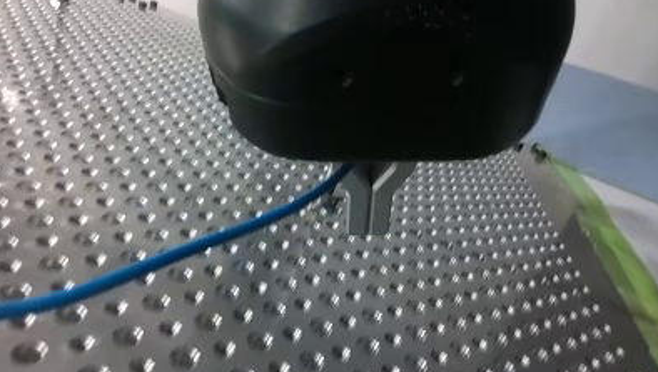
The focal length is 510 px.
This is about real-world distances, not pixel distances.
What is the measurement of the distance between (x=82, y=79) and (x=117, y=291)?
0.229m

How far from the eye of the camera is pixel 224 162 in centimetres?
31.1

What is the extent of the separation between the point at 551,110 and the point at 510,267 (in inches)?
25.86

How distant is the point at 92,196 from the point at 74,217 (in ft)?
0.066

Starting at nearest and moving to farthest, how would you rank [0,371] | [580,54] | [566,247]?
[0,371]
[566,247]
[580,54]

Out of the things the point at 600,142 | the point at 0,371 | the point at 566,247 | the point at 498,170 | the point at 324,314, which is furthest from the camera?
the point at 600,142

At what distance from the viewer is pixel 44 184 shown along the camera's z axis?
227 mm

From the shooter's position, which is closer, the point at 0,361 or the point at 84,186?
the point at 0,361

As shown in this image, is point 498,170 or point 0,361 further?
point 498,170

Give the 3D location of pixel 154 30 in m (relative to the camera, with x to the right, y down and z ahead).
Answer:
(-0.187, -0.166, 0.554)

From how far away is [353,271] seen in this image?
0.245 m

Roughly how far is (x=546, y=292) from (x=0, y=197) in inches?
11.02

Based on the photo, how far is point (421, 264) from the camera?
0.275 metres

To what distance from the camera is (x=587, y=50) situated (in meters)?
1.197

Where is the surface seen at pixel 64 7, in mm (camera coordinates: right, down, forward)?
(-264, -178, 515)

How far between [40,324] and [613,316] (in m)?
0.292

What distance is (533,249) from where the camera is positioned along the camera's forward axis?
0.346 meters

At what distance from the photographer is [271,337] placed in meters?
0.185

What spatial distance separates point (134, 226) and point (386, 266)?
123 millimetres

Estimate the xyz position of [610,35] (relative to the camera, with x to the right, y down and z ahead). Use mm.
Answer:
(644, -344, 1182)

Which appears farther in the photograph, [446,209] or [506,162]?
[506,162]

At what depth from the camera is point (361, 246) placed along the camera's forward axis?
0.271 m

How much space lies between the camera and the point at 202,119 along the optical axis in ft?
1.191
